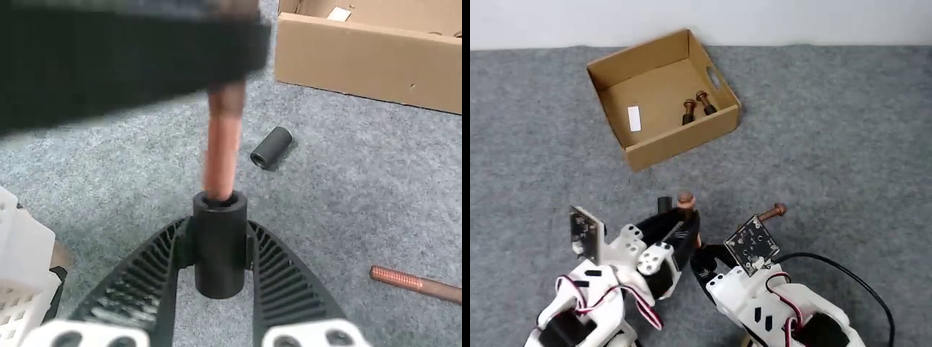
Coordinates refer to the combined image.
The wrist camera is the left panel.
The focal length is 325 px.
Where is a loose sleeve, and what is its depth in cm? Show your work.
Location: (272, 147)
Edge pixels: (257, 166), (288, 131)
Size in pixels = sqrt((288 - 257)^2 + (166 - 131)^2) = 47 px
Real size: about 3.8 cm
Depth = focal length * real size / size in pixels = 325 * 3.8 / 47 = 26.3 cm
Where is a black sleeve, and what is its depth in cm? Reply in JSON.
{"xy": [218, 253], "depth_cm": 11.0}
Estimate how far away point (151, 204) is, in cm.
25.2
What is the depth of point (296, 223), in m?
0.24
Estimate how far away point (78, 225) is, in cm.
24.4
